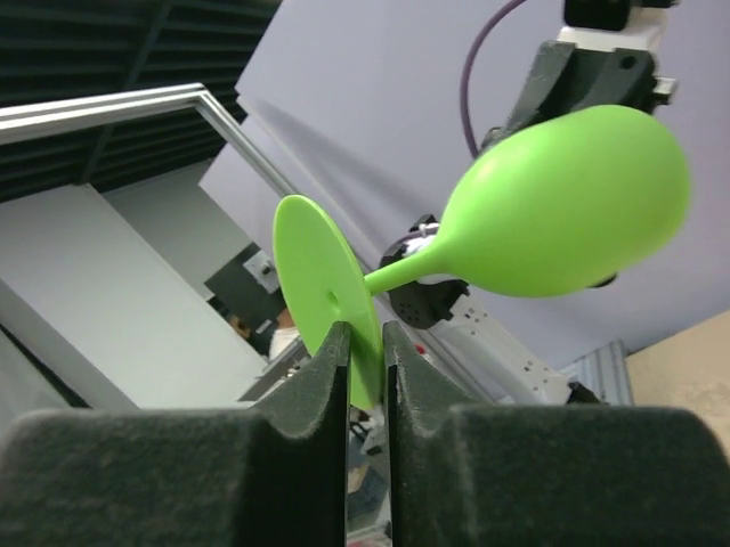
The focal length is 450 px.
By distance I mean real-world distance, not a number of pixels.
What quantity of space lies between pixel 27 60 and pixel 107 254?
63.46 inches

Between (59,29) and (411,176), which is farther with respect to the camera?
(59,29)

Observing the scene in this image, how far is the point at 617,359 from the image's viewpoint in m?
0.80

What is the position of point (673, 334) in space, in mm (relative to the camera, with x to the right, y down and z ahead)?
(536, 98, 788)

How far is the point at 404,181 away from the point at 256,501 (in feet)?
2.94

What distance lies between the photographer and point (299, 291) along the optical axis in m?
0.18

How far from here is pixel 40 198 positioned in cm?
385.1

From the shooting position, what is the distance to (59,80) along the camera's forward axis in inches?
125.44

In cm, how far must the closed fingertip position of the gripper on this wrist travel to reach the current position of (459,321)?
44.7

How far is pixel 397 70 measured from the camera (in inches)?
31.60

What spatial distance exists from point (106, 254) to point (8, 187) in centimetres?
86.2

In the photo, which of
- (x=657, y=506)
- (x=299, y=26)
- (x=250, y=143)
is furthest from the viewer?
(x=250, y=143)

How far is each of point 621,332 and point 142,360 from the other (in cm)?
377.3

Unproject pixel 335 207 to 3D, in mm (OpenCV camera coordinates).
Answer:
(-84, -164, 1031)

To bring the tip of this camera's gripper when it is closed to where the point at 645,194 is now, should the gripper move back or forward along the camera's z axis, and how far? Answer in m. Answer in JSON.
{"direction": "forward", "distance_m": 0.042}

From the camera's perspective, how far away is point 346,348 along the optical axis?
0.12 metres

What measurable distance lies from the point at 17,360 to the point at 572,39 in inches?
162.81

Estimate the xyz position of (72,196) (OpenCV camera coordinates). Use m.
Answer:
(-2.738, -0.757, 4.038)

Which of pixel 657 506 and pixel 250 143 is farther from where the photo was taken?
pixel 250 143

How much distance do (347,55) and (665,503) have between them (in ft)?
3.02

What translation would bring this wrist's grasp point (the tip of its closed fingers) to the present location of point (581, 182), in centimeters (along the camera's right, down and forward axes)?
(9.2, -5.8, 4.4)

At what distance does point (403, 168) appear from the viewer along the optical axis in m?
0.89

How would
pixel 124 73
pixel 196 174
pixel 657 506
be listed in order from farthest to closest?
pixel 196 174 → pixel 124 73 → pixel 657 506

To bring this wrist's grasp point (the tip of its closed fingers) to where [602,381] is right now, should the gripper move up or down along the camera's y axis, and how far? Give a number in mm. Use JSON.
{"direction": "down", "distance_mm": 163}

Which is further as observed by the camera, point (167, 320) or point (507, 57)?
point (167, 320)

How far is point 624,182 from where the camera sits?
19.1 cm

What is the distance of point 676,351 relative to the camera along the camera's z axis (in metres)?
0.73
